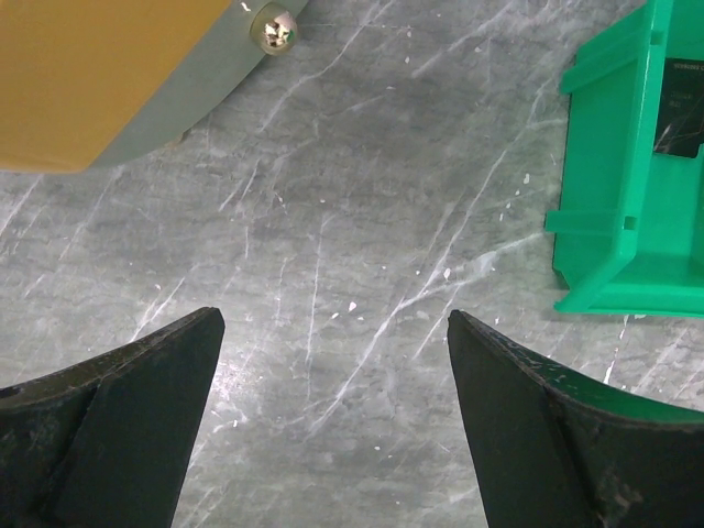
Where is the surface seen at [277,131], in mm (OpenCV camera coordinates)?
(-46, -86, 273)

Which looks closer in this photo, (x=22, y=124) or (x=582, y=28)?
(x=22, y=124)

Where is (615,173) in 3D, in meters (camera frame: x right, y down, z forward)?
(0.142, -0.050, 0.230)

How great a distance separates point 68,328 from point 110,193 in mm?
92

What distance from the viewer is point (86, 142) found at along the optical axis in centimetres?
16.1

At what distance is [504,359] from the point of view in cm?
10.1

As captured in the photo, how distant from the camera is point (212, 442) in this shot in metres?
0.29

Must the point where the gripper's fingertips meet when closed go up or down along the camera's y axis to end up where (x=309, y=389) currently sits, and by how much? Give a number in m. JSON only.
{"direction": "down", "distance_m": 0.064}

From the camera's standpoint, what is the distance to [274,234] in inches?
10.99

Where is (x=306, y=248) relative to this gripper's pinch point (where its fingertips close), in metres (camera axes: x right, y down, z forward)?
(-0.030, -0.031, 0.132)

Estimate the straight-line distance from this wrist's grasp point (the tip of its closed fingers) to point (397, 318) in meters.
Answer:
0.15

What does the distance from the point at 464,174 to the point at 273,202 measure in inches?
4.99

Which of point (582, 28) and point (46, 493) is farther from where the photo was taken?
point (582, 28)

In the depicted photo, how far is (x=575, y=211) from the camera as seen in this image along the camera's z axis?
256mm

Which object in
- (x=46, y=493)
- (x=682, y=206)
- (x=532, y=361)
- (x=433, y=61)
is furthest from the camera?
(x=682, y=206)

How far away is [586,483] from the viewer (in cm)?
6.7

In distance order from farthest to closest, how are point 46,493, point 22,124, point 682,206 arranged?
point 682,206
point 22,124
point 46,493

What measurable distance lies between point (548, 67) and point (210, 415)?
322mm

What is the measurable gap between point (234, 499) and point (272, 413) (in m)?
0.07

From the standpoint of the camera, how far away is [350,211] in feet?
0.92

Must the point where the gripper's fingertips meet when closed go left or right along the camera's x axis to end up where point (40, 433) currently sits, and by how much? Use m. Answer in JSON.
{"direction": "left", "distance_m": 0.046}

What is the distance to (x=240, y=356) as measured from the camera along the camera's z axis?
0.29 meters

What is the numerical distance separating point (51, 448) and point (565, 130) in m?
0.32

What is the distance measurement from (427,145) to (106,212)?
209 millimetres

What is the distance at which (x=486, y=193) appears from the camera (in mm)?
287

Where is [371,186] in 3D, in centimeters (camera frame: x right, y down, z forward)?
(1.3, -5.2, 28.1)

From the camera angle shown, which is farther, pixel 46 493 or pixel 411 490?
pixel 411 490
